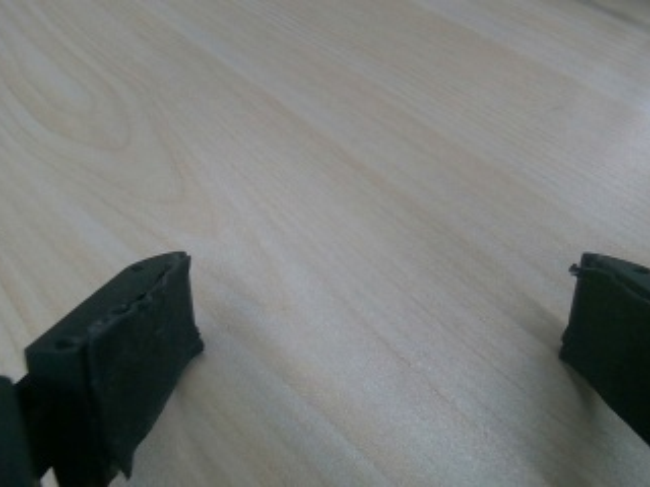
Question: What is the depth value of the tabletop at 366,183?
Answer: 13 cm

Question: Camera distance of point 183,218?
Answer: 12 cm

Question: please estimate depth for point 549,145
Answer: 13 cm

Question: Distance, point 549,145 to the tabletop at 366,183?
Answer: 6 cm

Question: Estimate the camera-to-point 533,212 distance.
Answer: 12 cm

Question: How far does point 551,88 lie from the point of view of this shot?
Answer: 15 cm

